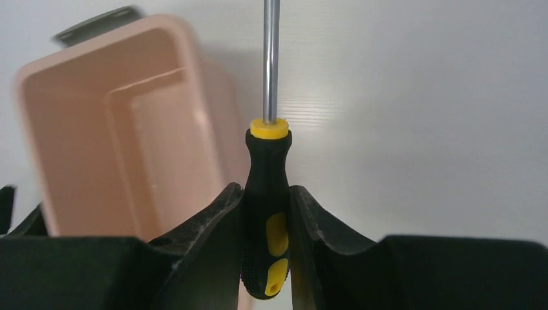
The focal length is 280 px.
(1) Which is farther away in this picture, the point at (158, 88) or the point at (98, 78)?
Solution: point at (158, 88)
(2) Which is farther away in this picture, the point at (313, 95) or the point at (20, 168)?
Solution: point at (20, 168)
(3) From this vantage point, how far off is the point at (280, 35) in inches?
Solution: 14.1
